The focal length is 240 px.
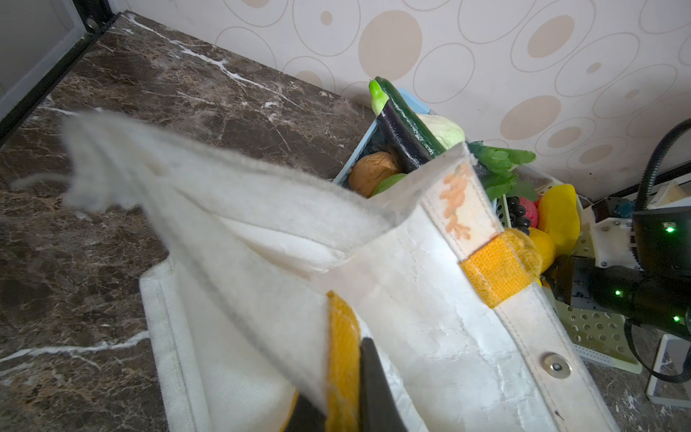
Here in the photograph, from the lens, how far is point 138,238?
0.248m

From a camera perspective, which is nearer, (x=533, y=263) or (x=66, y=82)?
(x=533, y=263)

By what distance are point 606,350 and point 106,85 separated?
30.42 inches

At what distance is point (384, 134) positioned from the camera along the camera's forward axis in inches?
12.83

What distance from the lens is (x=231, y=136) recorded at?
0.335 metres

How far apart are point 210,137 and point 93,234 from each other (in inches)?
6.28

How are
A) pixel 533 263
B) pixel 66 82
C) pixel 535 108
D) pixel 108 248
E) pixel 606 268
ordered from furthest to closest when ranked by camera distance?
pixel 535 108
pixel 606 268
pixel 66 82
pixel 108 248
pixel 533 263

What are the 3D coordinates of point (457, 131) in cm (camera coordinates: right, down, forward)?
(17.0, -11.8, 35.9)

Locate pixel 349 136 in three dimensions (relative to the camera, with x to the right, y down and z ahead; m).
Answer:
(0.013, -0.129, 0.421)

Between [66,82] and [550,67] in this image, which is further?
[550,67]

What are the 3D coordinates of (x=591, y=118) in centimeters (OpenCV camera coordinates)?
(50.9, -18.7, 49.2)

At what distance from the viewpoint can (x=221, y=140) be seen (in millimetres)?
328

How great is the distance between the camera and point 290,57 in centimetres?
42.1

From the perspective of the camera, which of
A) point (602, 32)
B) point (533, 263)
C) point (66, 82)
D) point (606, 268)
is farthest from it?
point (602, 32)

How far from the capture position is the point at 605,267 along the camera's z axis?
0.329m

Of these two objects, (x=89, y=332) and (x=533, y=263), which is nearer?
(x=533, y=263)

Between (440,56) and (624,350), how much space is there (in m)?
0.499

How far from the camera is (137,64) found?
0.329 m

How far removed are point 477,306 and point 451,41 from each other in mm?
409

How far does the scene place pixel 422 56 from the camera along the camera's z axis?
416mm

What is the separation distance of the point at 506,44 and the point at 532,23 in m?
0.036

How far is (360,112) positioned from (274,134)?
0.587 feet

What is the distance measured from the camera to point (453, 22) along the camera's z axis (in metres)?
0.373
